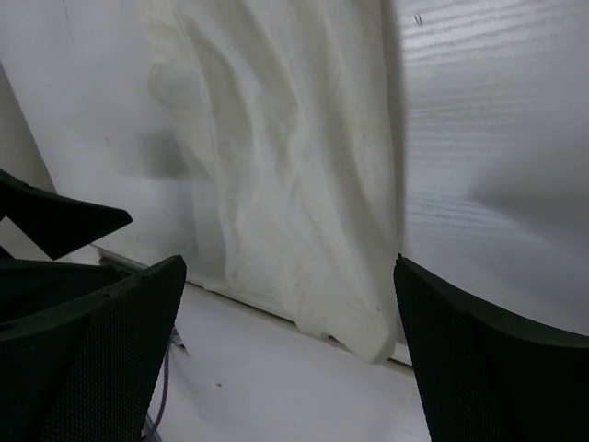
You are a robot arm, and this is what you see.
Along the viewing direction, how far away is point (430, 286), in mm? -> 109 mm
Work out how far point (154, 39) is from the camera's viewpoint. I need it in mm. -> 276 mm
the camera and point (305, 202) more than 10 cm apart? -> yes
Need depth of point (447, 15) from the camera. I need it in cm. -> 14.3 cm
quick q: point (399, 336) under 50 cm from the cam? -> yes
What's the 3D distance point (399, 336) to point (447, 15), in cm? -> 17.5 cm
